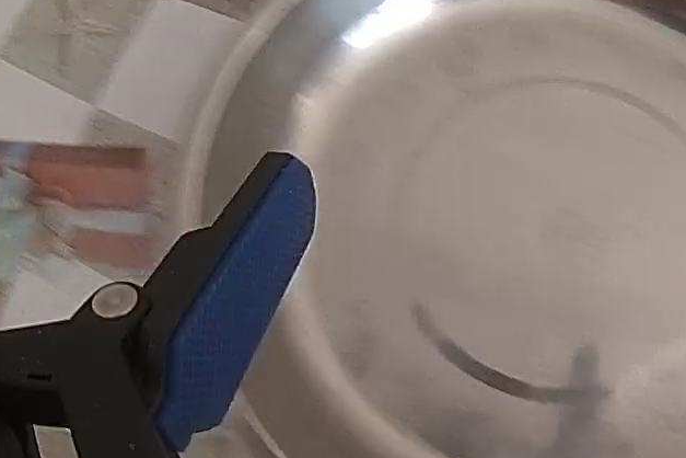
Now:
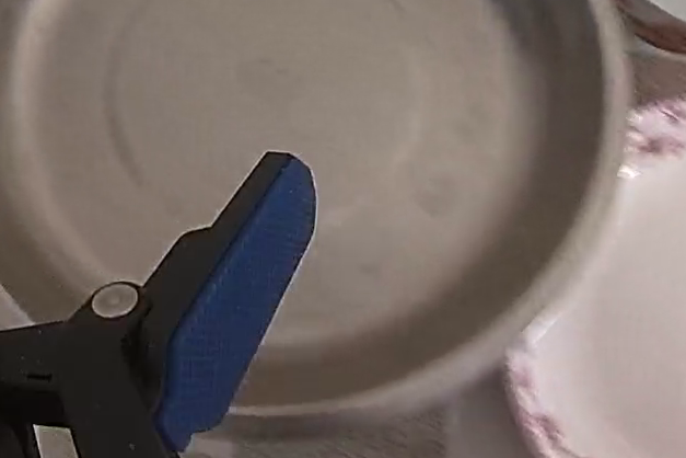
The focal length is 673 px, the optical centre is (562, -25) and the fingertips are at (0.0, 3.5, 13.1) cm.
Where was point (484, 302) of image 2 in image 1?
out of view
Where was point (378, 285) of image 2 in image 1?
[685, 444]
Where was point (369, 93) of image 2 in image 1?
[674, 247]
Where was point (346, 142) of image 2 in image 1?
[651, 297]
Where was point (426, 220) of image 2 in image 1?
out of view
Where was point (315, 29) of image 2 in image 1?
[617, 175]
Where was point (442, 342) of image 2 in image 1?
out of view
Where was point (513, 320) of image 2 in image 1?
out of view
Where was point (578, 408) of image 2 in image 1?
out of view
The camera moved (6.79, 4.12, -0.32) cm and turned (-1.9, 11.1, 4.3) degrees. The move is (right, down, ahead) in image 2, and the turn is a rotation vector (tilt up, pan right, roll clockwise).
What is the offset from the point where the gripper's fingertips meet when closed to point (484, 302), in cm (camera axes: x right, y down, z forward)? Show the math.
Same point in image 1: out of view, so can't triangulate
Estimated depth ≈ 16.4 cm
Right of the camera ≈ -2.1 cm
Down from the camera ≈ 8.7 cm
From the fingertips = (right, down, depth) - fingertips = (-2.1, 8.7, 16.4) - (0.0, 3.5, 13.1) = (-2.1, 5.2, 3.3) cm
Between the fingers? no
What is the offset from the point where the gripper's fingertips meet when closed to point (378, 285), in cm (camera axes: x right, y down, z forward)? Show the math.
Same point in image 1: (685, 444)
Lens distortion: too large to triangulate
Estimated depth ≈ 17.9 cm
Right of the camera ≈ -5.5 cm
Down from the camera ≈ 9.2 cm
From the fingertips = (right, down, depth) - fingertips = (-5.5, 9.2, 17.9) - (0.0, 3.5, 13.1) = (-5.5, 5.7, 4.8) cm
Between the fingers? no
